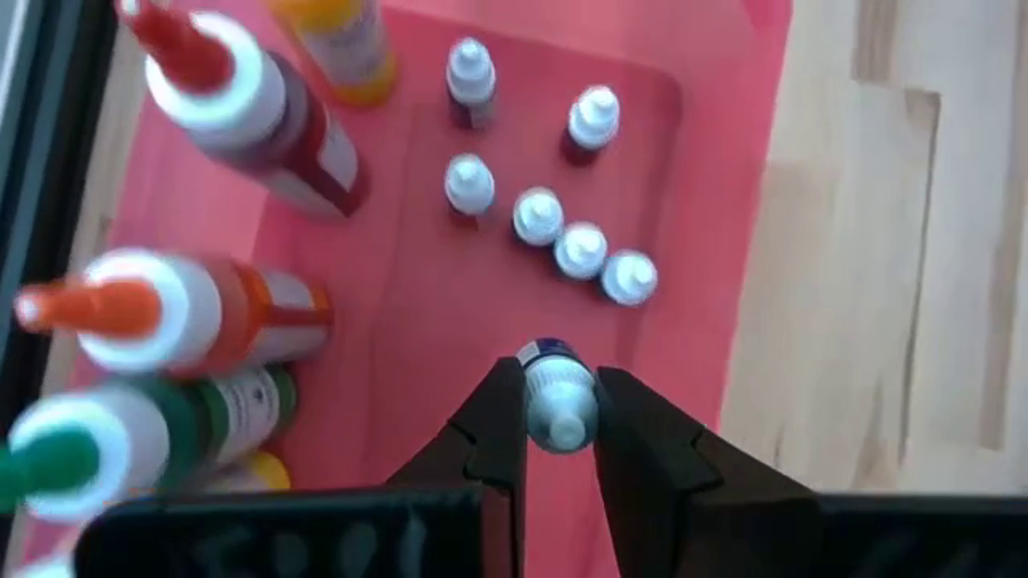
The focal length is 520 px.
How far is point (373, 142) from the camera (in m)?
0.218
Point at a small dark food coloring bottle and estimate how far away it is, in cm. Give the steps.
Position in the image: (469, 63)
Endpoints: (447, 84), (495, 84)
Size in pixels = 495 - 447 = 48 px
Physical size: about 1.7 cm
Depth = focal length * physical size / size in pixels = 520 * 1.7 / 48 = 18.4 cm
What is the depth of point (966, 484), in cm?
22.4
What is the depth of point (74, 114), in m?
0.204
